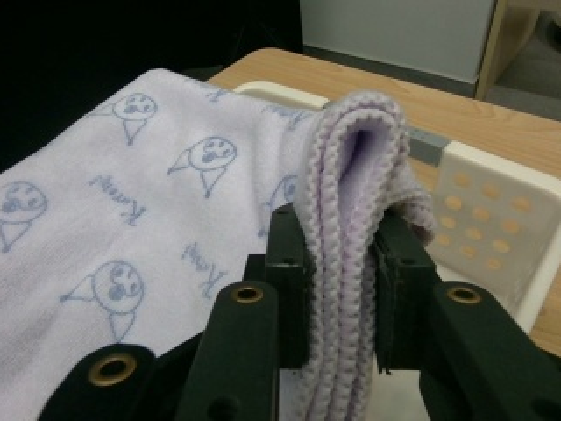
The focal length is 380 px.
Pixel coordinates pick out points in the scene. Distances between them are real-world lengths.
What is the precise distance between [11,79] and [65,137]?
2.776 ft

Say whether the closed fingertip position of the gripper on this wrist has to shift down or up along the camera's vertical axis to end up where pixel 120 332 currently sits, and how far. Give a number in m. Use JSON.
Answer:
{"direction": "down", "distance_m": 0.027}

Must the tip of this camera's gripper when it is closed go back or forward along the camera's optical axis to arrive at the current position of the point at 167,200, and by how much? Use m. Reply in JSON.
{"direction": "forward", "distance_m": 0.024}

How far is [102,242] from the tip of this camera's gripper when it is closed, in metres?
0.079

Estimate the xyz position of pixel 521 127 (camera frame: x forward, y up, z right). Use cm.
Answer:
(31.0, 7.0, 20.4)

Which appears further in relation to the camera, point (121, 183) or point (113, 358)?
point (121, 183)

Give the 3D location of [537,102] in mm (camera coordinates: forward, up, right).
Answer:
(1204, 355, 845)

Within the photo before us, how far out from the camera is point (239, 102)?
153mm

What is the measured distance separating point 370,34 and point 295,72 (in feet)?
3.404

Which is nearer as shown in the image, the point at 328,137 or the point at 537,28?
the point at 328,137

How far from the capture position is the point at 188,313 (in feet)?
0.346

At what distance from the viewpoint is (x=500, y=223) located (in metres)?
0.186

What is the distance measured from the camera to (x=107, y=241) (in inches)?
5.30

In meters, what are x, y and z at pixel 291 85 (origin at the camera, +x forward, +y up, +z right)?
(0.411, 0.135, 0.013)

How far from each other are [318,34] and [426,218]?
1.468 metres

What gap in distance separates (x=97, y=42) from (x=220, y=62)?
0.410 metres

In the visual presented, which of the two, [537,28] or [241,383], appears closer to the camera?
[241,383]

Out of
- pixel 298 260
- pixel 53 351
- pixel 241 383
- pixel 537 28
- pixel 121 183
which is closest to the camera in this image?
pixel 241 383

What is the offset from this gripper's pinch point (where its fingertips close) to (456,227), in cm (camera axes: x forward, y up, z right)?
(9.5, -0.1, 8.4)

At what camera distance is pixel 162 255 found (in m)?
0.125

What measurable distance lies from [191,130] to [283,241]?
88 millimetres

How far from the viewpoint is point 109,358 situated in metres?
0.062

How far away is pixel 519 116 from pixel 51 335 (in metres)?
0.363

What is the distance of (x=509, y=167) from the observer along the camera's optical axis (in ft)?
0.569

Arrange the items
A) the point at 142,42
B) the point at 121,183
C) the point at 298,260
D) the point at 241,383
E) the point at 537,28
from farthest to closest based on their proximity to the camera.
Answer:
the point at 537,28, the point at 142,42, the point at 121,183, the point at 298,260, the point at 241,383

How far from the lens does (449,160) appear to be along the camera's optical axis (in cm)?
18.8

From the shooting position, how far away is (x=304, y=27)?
1424 mm
